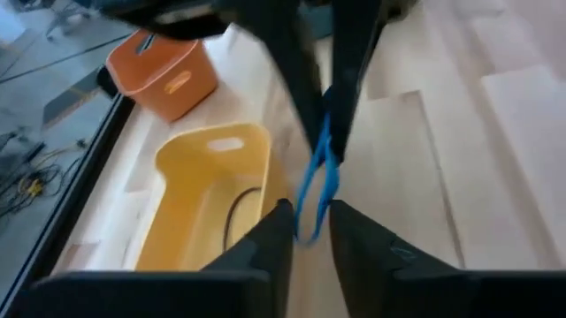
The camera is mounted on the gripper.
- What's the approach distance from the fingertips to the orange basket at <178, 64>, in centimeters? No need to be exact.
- Along where the gripper points, the separation between its tips and the orange basket at <178, 64> is 22 cm.
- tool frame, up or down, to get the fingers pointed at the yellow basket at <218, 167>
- For pointing at the yellow basket at <218, 167>, the required vertical shift in the gripper's own frame is down.
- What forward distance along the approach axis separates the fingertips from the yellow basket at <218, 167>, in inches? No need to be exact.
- Along the tool axis, the yellow basket at <218, 167> sits beyond the tool tip by 5 in.
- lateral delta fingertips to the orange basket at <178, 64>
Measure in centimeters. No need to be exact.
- For the fingers to line up with the orange basket at <178, 64>, the hand should shift 12 cm left.
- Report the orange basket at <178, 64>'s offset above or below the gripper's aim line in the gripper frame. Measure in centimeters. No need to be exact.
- The up/down offset of the orange basket at <178, 64> from the tool axis, in the gripper's frame, is 5 cm up.
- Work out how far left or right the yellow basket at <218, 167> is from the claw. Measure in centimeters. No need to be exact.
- The left/right gap between the gripper fingers and the yellow basket at <218, 167> measures 7 cm left.
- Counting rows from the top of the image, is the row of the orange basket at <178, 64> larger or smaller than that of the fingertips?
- The row number is smaller for the orange basket at <178, 64>.
